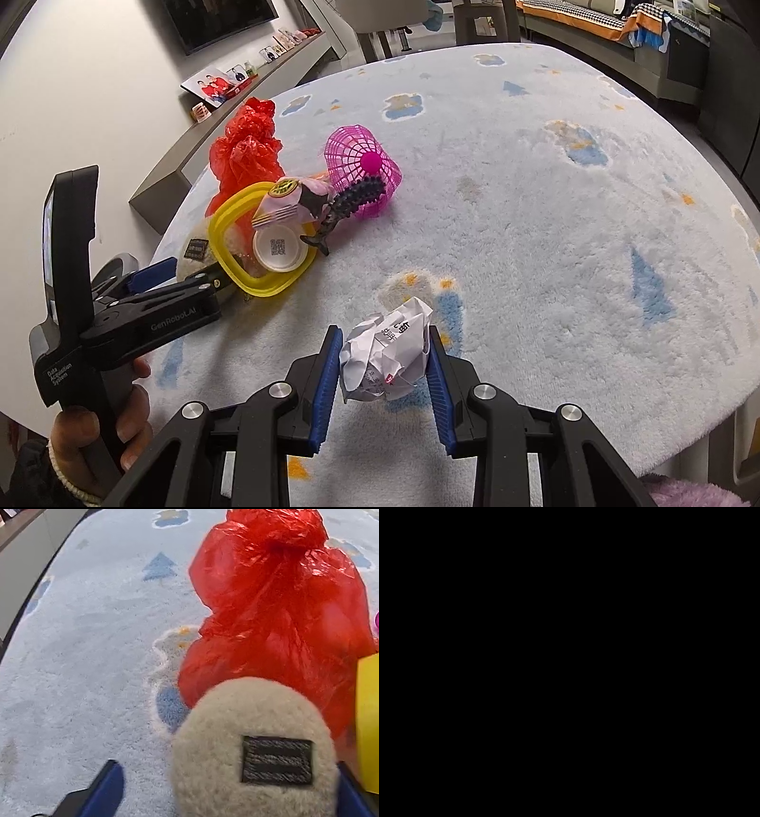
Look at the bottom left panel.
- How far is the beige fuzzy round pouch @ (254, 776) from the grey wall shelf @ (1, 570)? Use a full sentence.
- The distance separating the beige fuzzy round pouch @ (254, 776) and the grey wall shelf @ (1, 570) is roughly 85.7 cm.
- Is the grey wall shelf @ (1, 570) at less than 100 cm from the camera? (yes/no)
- Yes.
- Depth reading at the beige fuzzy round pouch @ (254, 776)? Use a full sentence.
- In this image, the depth of the beige fuzzy round pouch @ (254, 776) is roughly 8.6 cm.
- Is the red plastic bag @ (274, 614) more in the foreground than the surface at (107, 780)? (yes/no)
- No.
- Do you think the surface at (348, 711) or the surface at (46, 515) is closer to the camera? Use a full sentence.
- When the surface at (348, 711) and the surface at (46, 515) are compared by distance to the camera, the closer is the surface at (348, 711).
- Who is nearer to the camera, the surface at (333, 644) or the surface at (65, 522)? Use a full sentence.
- From the camera's viewpoint, the closer of the surface at (333, 644) and the surface at (65, 522) is the surface at (333, 644).
